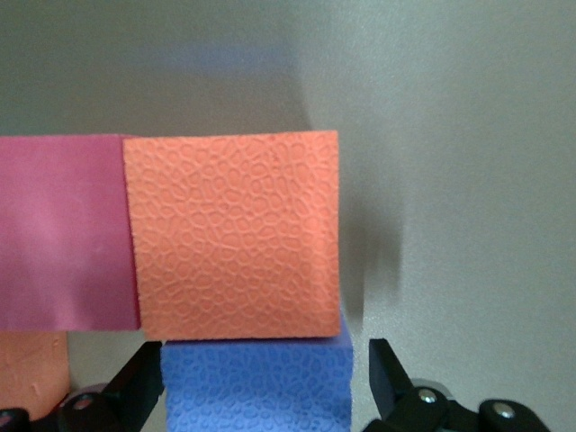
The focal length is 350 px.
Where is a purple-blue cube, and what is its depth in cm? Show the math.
Pixel: (256, 384)
Edge pixels: (164, 378), (350, 378)
Size in the image = 350 - 164 = 186 px
Physical size ~ 5.8 cm
Depth = focal length * physical size / size in the image = 350 * 5.8 / 186 = 10.9 cm
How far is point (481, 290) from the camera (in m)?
0.168
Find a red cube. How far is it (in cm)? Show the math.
Pixel: (63, 232)
Edge pixels: (69, 136), (69, 329)
Size in the image = 329 - 136 = 193 px
Physical size ~ 5.8 cm
Depth = focal length * physical size / size in the image = 350 * 5.8 / 193 = 10.5 cm
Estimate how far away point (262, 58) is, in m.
0.152
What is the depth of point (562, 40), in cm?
15.0
